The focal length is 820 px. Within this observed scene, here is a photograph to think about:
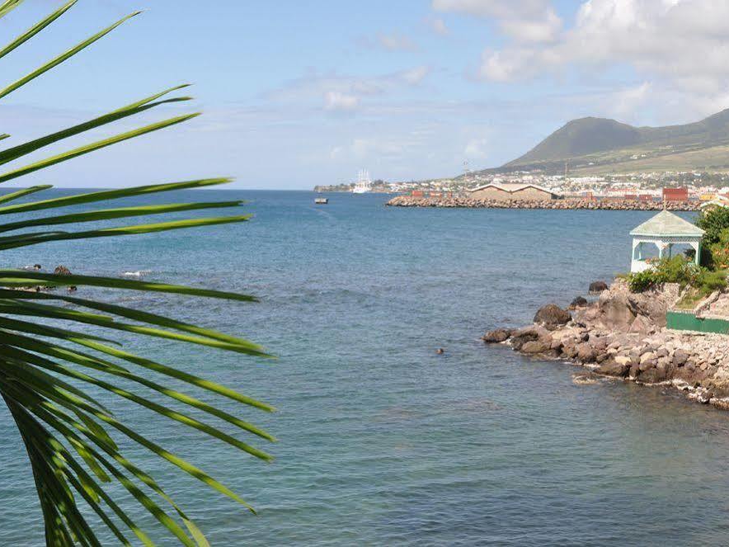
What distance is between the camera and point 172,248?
77.4 m

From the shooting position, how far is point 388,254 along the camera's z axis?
7210 centimetres

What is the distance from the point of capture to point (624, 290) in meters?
34.4

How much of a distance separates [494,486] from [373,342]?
1506 cm

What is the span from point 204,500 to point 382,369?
11.9 m

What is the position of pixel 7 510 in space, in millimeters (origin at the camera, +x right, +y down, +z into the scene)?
(-7086, 4704, 16479)

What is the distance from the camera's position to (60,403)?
6.02 feet

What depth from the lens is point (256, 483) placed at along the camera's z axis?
1812cm

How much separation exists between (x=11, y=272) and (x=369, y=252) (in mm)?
73498

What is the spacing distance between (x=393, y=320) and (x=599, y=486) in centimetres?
2007

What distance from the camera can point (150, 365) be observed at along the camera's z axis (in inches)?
62.8

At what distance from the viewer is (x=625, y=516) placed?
16.5m

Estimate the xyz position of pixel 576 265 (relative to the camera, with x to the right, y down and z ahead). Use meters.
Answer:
(16.17, -0.63, 62.68)

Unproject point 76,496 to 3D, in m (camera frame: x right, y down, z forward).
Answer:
(-5.37, 4.15, 15.43)

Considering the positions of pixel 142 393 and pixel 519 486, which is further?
pixel 142 393

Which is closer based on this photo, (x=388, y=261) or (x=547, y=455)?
(x=547, y=455)

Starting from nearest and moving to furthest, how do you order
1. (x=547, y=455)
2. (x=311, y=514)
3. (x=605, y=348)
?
(x=311, y=514) → (x=547, y=455) → (x=605, y=348)

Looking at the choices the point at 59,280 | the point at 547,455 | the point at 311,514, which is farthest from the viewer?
the point at 547,455

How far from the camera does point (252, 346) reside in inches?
57.0

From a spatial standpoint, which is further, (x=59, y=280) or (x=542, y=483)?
(x=542, y=483)

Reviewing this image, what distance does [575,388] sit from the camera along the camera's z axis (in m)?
26.3

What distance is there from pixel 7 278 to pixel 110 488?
17664 mm

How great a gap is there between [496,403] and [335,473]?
7573 millimetres
